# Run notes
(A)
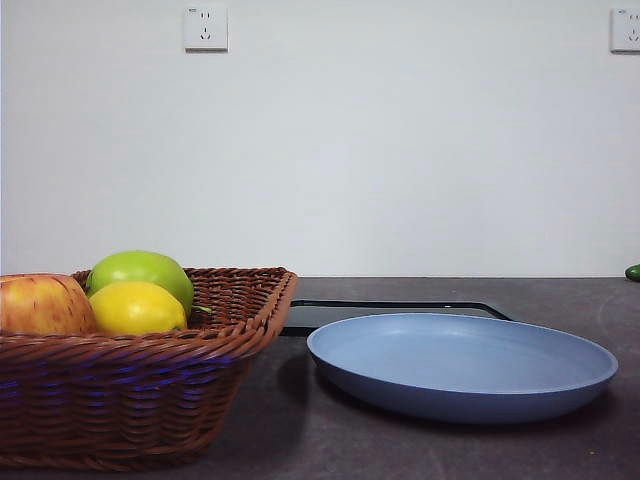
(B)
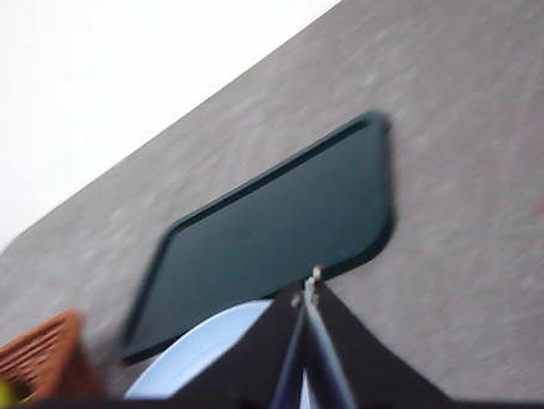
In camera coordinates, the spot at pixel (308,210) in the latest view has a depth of 16.0 inches.
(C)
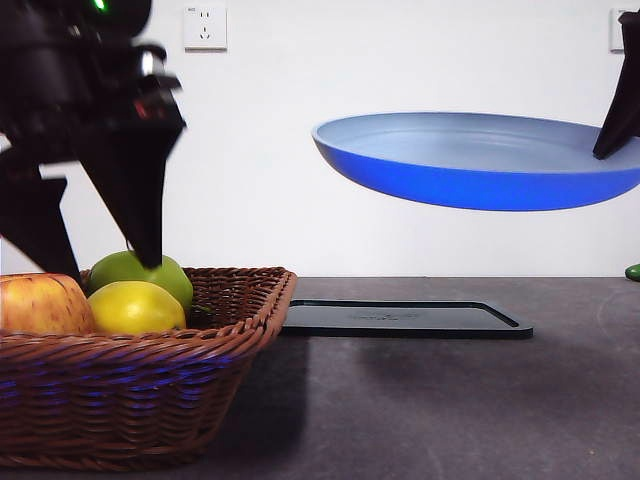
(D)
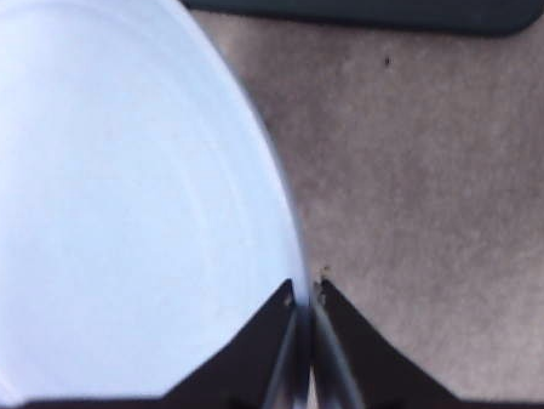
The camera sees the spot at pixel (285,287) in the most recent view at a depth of 4.8 inches.
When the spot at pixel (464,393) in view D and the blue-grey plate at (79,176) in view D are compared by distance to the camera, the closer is the blue-grey plate at (79,176) in view D.
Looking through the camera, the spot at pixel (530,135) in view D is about 10.1 inches away.
